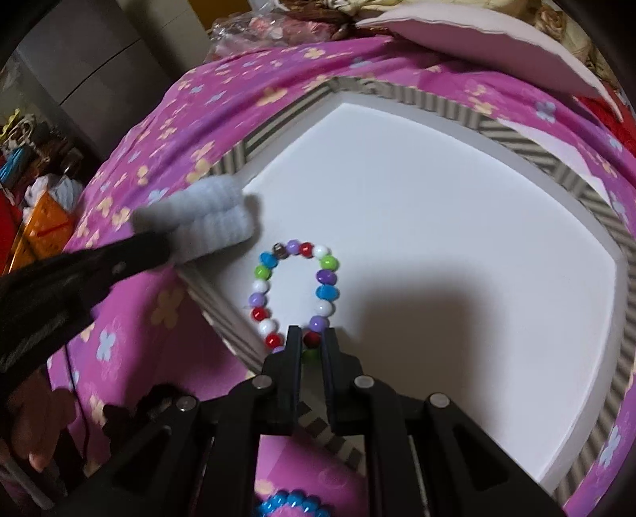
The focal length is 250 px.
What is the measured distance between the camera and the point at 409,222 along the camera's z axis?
148 mm

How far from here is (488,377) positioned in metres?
0.097

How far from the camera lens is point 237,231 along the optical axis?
5.99 inches

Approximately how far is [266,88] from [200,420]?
1.175 ft

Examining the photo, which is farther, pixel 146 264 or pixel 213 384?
pixel 213 384

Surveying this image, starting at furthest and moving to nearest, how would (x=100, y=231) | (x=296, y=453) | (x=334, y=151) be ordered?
(x=100, y=231) > (x=334, y=151) > (x=296, y=453)

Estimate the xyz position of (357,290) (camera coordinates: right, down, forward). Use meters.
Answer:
(0.022, 0.018, 0.137)

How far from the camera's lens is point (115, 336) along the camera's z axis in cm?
17.1

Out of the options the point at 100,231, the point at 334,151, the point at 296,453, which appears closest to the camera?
the point at 296,453

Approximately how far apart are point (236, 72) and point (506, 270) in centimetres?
59.5

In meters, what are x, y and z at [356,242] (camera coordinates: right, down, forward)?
(0.024, -0.010, 0.150)

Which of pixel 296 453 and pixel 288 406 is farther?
pixel 296 453

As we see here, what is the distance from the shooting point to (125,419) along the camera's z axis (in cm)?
11.4

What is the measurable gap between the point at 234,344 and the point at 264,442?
6.4 cm

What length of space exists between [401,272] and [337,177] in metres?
0.088

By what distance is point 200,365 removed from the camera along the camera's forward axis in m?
0.141

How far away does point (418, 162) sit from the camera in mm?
168

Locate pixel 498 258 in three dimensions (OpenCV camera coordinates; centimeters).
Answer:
(11.4, -0.2, 12.4)

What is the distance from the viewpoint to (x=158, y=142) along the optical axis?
1.117 ft

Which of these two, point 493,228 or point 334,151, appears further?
point 334,151

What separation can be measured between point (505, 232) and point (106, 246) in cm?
23.5

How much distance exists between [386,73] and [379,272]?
29.0cm

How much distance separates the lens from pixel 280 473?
0.325ft
